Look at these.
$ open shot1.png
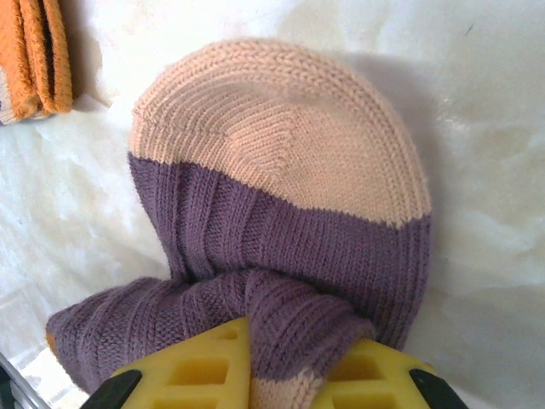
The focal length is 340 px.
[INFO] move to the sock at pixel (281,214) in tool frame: right 0.2cm / up 3.1cm / forward 1.3cm
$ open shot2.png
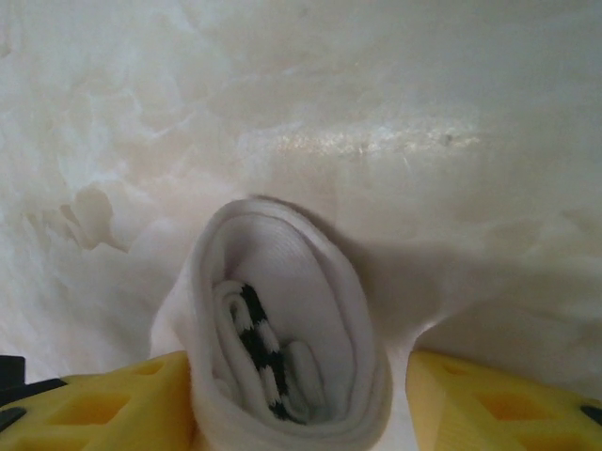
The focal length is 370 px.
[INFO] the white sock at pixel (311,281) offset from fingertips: right 0.2cm / up 1.9cm / forward 1.1cm
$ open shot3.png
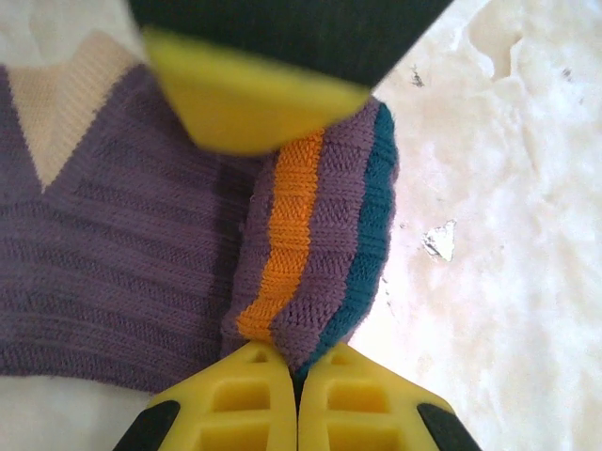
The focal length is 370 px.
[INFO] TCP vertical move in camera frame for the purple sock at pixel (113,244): up
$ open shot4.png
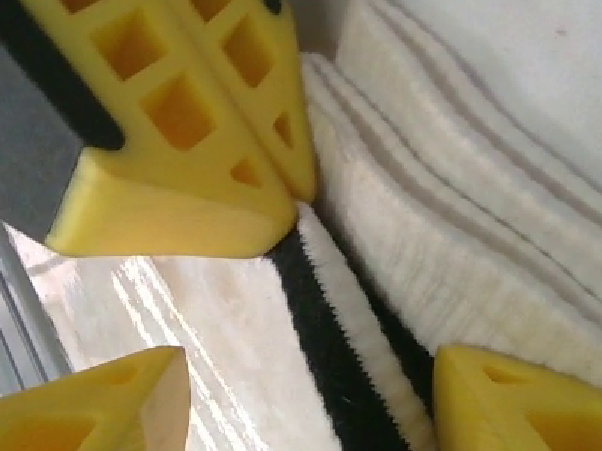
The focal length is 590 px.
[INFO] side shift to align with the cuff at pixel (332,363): right 0.3cm
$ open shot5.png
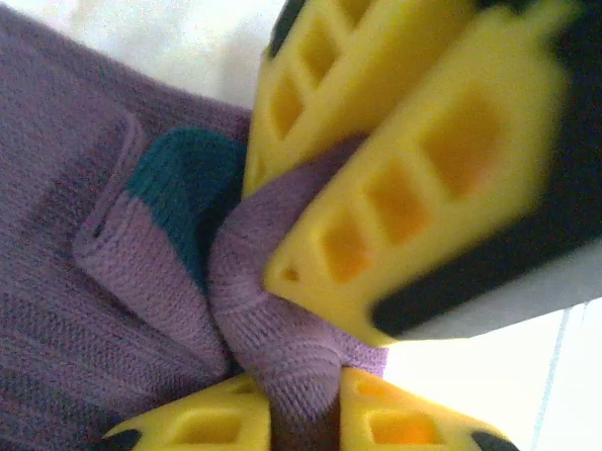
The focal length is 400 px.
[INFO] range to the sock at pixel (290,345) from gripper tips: 2.6cm
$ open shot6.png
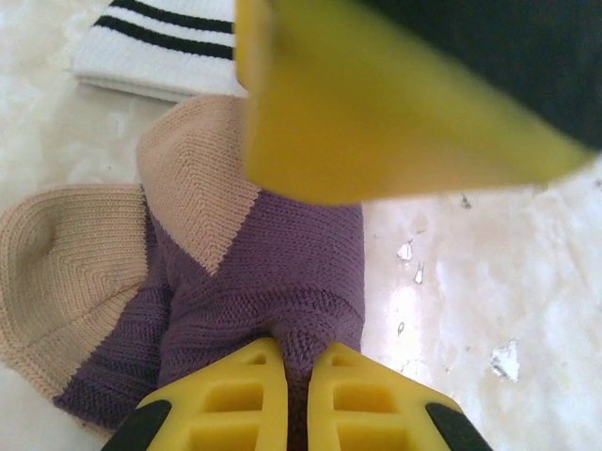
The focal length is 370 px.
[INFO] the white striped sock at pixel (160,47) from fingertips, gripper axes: left 6.0cm / up 7.3cm / forward 10.7cm
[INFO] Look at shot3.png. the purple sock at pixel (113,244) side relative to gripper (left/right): left
